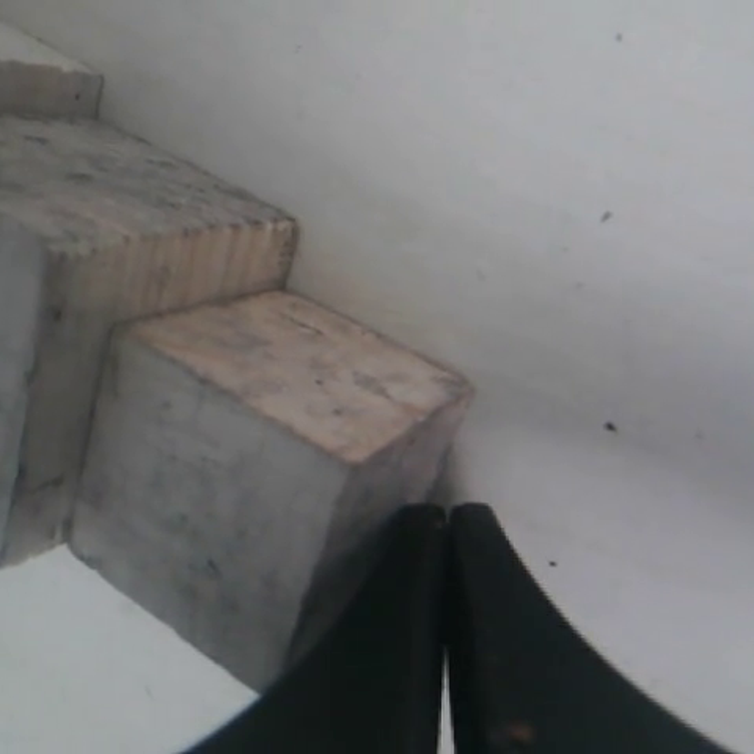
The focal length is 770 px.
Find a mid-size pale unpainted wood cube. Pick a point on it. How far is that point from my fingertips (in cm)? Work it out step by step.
Where the fingertips would meet: pixel (440, 551), depth ≈ 12.0 cm
Mid-size pale unpainted wood cube: pixel (266, 431), depth ≈ 9.6 cm
Forward = object depth − fingertip depth = 9.6 − 12.0 = -2.4 cm
Right of the fingertips ≈ -2.1 cm
Down from the fingertips ≈ -2.1 cm
Distance = √(forward² + right² + down²) = √((-2.4)² + (-2.1)² + (-2.1)²) = 3.8 cm
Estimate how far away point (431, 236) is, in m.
0.123
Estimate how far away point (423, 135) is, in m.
0.120
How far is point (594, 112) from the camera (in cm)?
10.8
